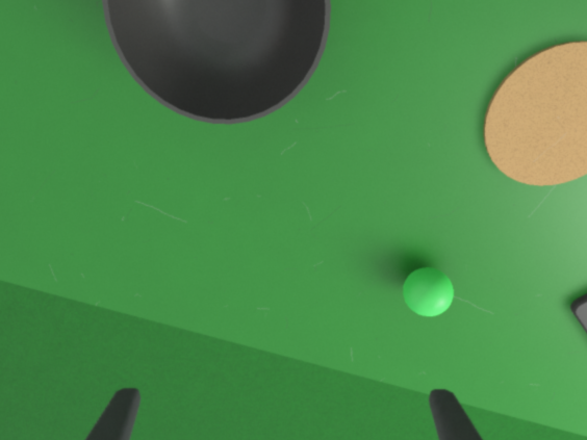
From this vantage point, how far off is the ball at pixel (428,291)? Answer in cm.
It's about 39.2 cm away.
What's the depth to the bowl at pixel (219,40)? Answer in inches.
It's 12.9 in away.
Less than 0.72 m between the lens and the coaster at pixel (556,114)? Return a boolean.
true
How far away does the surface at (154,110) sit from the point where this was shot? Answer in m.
I'd say 0.357 m.
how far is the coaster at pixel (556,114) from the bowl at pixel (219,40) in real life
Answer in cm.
23.7 cm
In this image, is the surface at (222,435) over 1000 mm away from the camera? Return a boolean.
true
